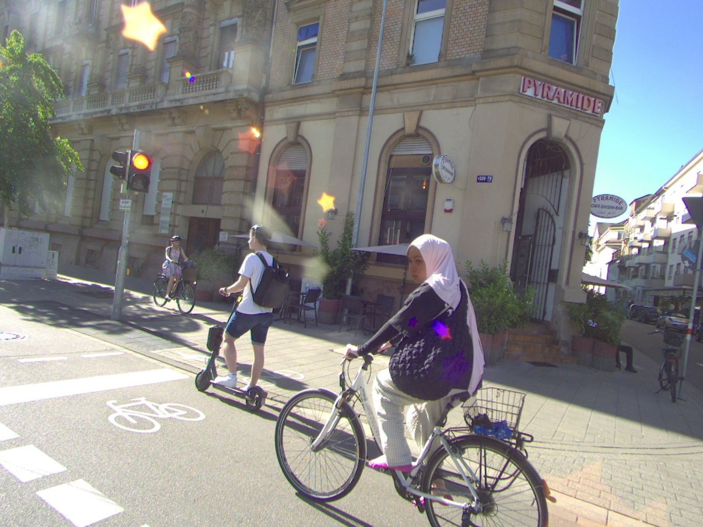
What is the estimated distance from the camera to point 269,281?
4.61 m

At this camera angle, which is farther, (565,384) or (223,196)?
(223,196)

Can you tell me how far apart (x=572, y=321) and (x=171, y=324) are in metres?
8.95

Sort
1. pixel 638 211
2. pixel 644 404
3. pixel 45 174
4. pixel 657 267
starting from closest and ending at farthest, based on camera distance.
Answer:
pixel 644 404 → pixel 45 174 → pixel 657 267 → pixel 638 211

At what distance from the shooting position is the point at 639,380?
8.94m

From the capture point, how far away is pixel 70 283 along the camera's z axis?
14.0m

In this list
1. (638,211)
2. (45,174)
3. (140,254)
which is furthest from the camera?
(638,211)

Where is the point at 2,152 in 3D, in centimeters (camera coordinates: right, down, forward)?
(-1037, -317, 1336)

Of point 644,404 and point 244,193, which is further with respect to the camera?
point 244,193

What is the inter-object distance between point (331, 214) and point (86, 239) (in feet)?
45.6

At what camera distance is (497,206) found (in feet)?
31.7

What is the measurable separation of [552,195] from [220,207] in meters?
10.7

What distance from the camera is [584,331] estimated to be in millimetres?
9952

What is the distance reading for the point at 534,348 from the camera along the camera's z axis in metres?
9.78

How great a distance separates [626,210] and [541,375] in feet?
19.1

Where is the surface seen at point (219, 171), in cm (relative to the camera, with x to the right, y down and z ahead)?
(-469, -313, 1568)

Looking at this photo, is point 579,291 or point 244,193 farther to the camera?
point 244,193

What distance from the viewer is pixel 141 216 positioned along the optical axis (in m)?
18.1

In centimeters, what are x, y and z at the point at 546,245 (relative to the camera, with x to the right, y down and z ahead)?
(494, -44, 1083)

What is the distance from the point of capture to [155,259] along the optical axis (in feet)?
54.0

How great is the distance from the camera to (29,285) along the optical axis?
481 inches

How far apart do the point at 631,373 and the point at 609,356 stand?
914mm

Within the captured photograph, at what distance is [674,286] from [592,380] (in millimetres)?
45188
